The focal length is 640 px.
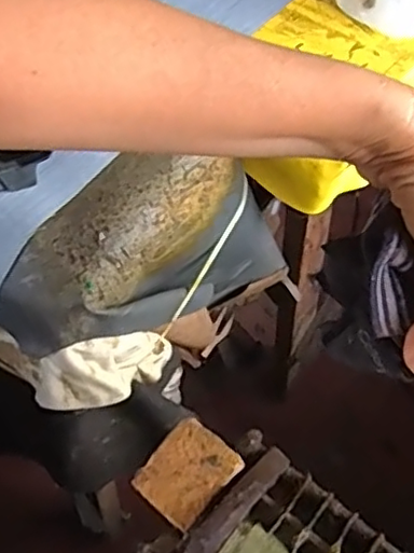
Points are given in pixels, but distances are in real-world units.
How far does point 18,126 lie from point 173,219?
1.411 feet

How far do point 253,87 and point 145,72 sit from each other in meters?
0.042

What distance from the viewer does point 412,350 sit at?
0.284 meters

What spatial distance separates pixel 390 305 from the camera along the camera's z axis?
280 millimetres

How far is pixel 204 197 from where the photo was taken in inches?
27.72

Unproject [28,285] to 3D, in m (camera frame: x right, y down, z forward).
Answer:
(-0.164, 0.005, 0.633)

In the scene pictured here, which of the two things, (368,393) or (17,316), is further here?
(368,393)

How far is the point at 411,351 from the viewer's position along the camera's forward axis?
0.285 m

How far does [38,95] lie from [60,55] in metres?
0.017

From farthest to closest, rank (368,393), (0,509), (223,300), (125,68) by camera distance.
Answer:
(368,393) → (0,509) → (223,300) → (125,68)

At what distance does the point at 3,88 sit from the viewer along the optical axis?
22.9cm

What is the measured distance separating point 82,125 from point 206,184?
45.9 centimetres

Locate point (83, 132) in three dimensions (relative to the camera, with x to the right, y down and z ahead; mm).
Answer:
(-47, -56, 250)

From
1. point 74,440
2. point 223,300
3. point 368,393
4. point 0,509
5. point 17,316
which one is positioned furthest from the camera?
point 368,393

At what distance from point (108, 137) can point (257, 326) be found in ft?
4.238

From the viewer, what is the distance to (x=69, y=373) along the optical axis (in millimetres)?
657

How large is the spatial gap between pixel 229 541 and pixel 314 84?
7.90 inches

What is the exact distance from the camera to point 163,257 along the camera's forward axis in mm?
693

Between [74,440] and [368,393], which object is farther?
[368,393]

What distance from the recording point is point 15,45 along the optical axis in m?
0.222

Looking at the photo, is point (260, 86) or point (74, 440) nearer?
point (260, 86)

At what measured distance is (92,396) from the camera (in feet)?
2.265

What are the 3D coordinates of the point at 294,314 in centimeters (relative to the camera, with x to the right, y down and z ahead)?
(15.1, 6.3, 110.2)
